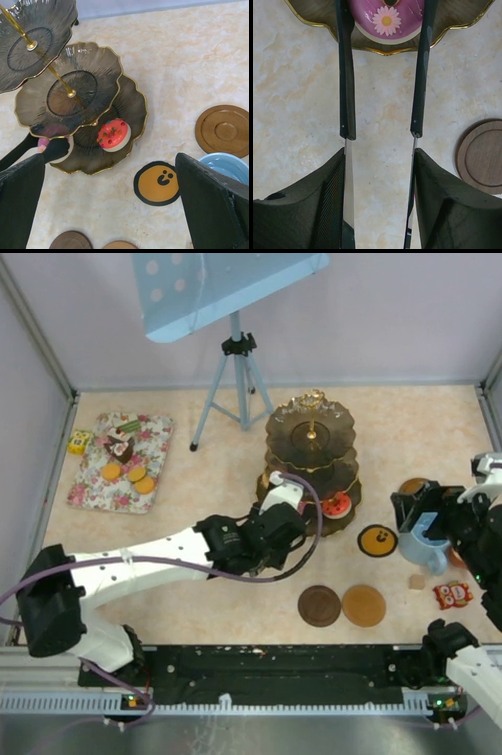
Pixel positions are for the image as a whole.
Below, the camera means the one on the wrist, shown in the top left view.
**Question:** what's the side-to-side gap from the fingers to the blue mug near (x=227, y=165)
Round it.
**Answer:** 0.18m right

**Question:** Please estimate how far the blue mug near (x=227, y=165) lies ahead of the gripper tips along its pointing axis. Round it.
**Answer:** Around 0.09m

